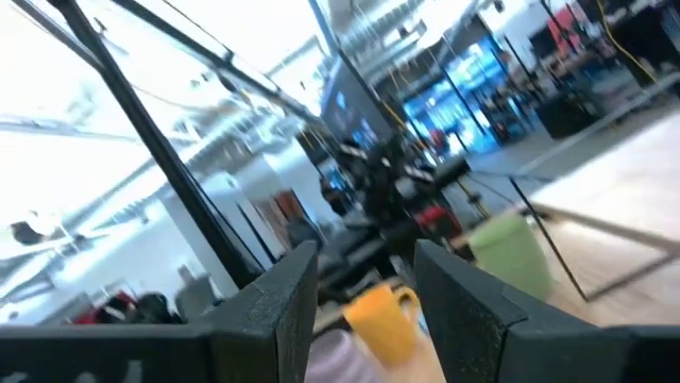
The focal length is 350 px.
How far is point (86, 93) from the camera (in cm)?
327.3
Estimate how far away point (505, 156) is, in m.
4.019
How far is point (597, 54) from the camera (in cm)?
345.3
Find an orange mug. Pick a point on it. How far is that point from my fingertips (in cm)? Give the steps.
Where the fingertips would meet: pixel (371, 252), depth: about 10.9 cm
Orange mug: pixel (376, 318), depth: about 53.7 cm
Forward = object depth - fingertip depth = 53.7 - 10.9 = 42.8 cm
Right of the fingertips: about 4.9 cm
Down from the fingertips: about 17.6 cm
Straight-line distance = sqrt(forward^2 + right^2 + down^2) = sqrt(42.8^2 + 4.9^2 + 17.6^2) = 46.5 cm
